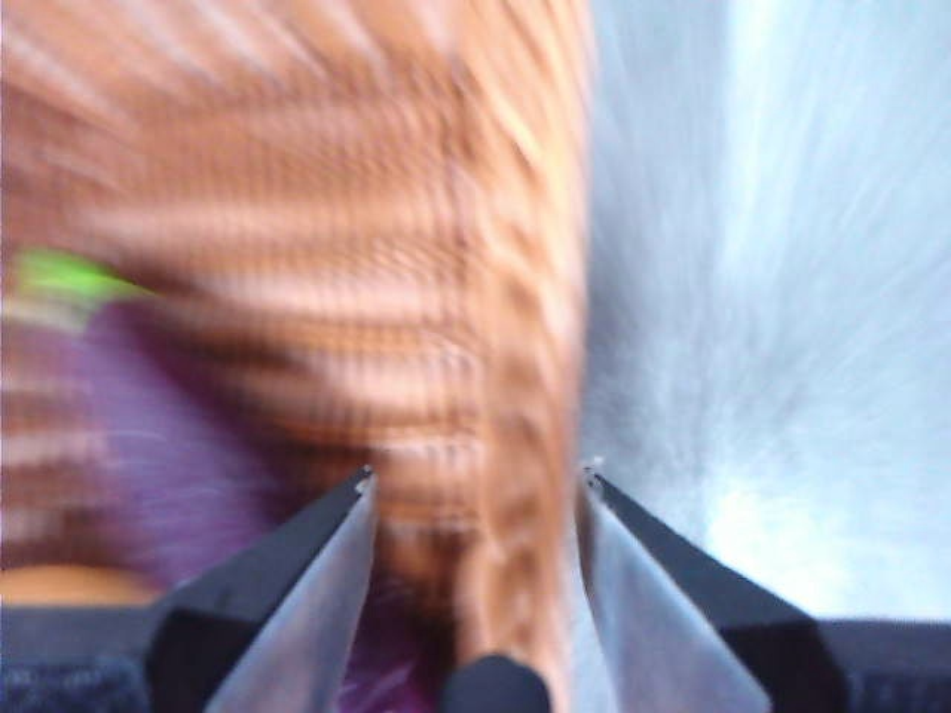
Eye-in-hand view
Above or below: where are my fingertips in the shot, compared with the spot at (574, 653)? above
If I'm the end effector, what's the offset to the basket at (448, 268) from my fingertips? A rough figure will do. 1 cm to the left / 3 cm up / 5 cm forward
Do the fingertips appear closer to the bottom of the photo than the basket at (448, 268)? yes
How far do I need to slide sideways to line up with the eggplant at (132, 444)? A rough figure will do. 8 cm to the left
